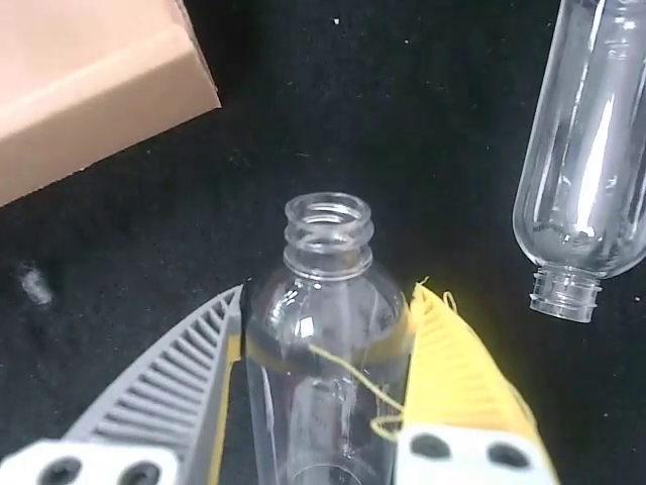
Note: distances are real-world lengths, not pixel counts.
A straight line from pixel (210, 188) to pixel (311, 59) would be 73 mm long.
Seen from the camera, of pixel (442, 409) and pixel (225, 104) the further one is pixel (225, 104).
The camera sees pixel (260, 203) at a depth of 195 mm.
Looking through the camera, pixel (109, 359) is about 187 mm away.
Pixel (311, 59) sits 203 mm from the camera.
